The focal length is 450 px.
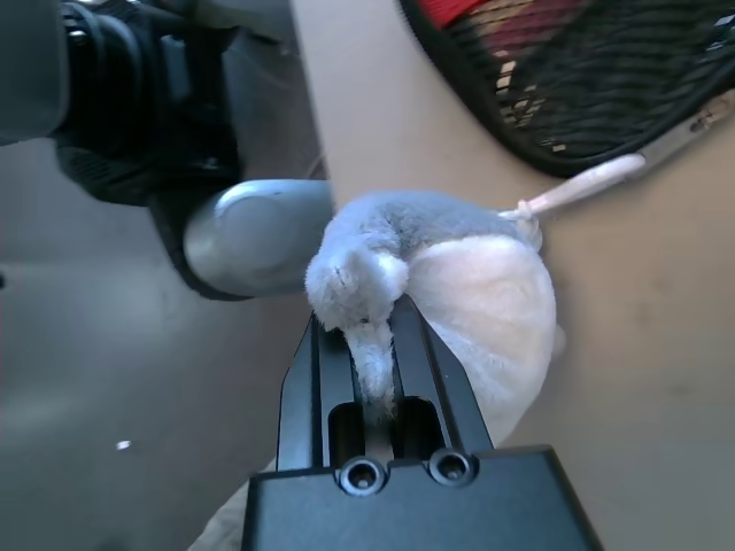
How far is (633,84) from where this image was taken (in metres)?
0.171

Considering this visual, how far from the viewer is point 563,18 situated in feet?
0.588

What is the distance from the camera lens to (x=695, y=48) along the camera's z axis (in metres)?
0.162

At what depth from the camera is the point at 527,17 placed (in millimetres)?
185

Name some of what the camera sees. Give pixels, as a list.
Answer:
- pale cord (597, 178)
- grey-white plush toy (459, 287)

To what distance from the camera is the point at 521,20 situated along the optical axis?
18.6 cm

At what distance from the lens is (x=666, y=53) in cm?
16.6

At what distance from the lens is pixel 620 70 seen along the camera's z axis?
6.80 inches

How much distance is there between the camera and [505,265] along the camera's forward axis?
136 millimetres
